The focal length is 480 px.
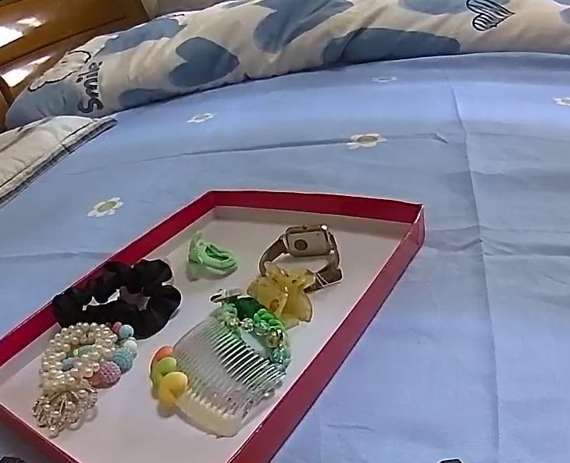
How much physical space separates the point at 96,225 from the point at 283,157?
227mm

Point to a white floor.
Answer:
[316, 338]

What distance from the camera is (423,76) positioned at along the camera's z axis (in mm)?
791

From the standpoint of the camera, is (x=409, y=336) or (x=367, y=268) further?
(x=367, y=268)

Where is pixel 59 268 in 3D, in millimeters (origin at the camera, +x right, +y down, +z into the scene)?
(-219, 30, 434)

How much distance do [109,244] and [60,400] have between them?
23.0cm

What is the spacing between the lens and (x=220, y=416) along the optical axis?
22.1 cm

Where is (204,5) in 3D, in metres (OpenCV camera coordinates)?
(-0.281, -0.899, 1.723)

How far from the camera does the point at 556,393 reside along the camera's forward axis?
205 millimetres

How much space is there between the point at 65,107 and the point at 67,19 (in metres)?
0.590

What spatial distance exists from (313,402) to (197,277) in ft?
0.559

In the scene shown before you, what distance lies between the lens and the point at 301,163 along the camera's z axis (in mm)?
534

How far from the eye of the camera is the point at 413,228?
32.7 centimetres

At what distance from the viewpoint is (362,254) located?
1.153 ft

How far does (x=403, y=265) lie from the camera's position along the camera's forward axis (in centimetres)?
31.8

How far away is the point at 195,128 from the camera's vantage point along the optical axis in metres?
0.748

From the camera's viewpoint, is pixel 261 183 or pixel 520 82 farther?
pixel 520 82

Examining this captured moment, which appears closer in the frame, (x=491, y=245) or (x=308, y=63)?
(x=491, y=245)
